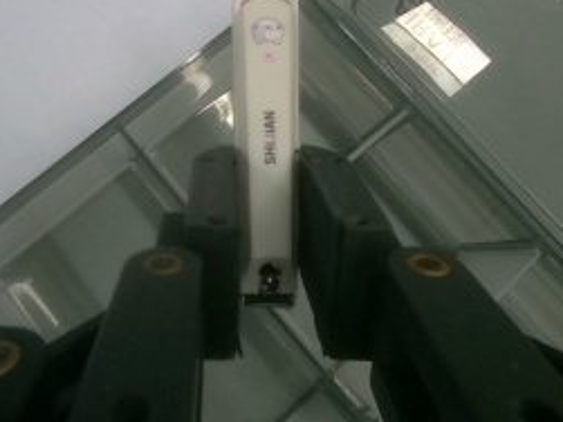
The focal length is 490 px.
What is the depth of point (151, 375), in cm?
4.9
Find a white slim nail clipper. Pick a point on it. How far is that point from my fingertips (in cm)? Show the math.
Where the fingertips would meet: at (259, 181), depth ≈ 11.2 cm
White slim nail clipper: at (265, 7), depth ≈ 8.9 cm
Forward = object depth - fingertip depth = 8.9 - 11.2 = -2.3 cm
Right of the fingertips ≈ -0.1 cm
Down from the fingertips ≈ -3.3 cm
Total distance = sqrt(forward^2 + right^2 + down^2) = sqrt((-2.3)^2 + (-0.1)^2 + (-3.3)^2) = 4.0 cm
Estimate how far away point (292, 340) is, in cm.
15.7
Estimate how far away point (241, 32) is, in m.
0.089
